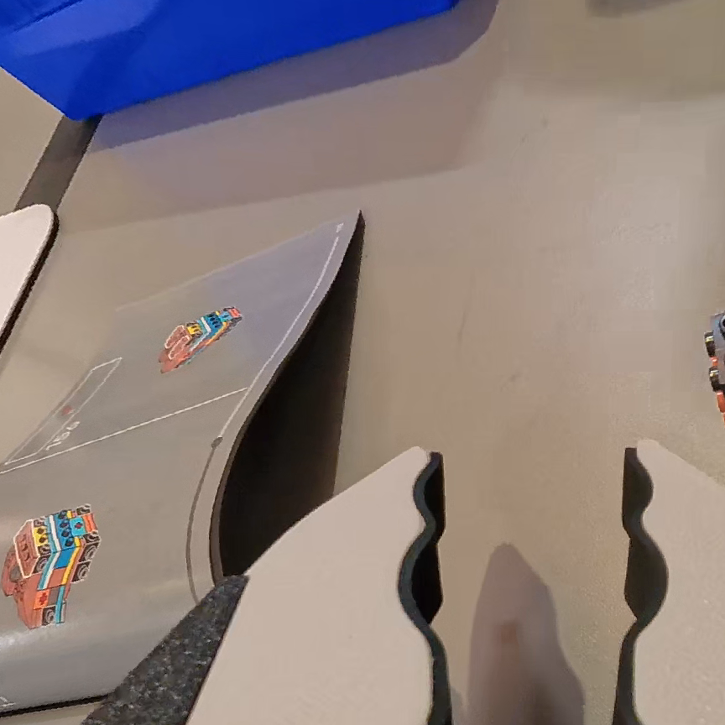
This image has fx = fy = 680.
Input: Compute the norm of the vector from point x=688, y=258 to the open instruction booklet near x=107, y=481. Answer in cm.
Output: 16.9cm.
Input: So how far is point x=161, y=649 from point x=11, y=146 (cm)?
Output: 50.7cm.
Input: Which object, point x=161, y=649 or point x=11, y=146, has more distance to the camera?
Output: Point x=11, y=146.
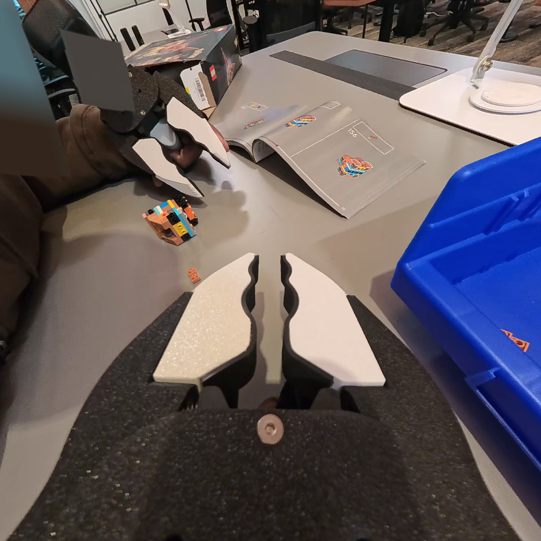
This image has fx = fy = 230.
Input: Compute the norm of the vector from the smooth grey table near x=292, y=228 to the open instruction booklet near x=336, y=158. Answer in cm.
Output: 10.6cm.
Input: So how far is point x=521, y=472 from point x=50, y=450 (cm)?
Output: 28.0cm.
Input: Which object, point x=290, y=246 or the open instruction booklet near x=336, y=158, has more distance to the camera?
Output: The open instruction booklet near x=336, y=158.
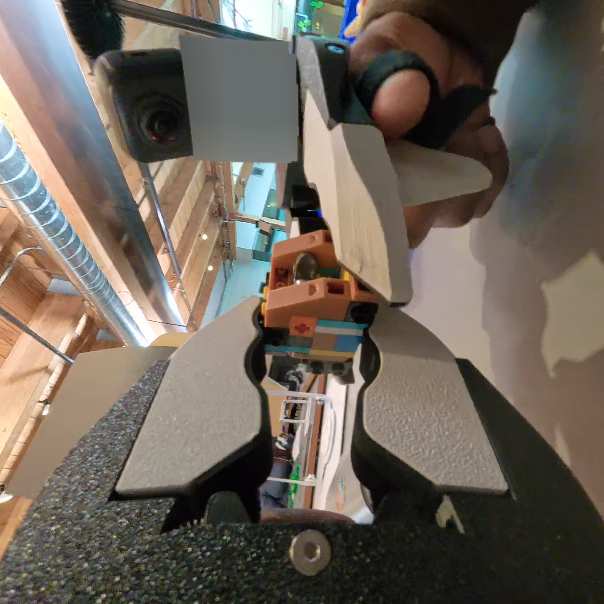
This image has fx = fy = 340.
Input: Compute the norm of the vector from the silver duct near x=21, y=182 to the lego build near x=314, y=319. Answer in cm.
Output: 272.0cm.
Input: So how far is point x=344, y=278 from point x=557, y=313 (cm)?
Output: 9.9cm.
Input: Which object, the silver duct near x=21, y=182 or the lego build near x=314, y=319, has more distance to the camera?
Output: The silver duct.
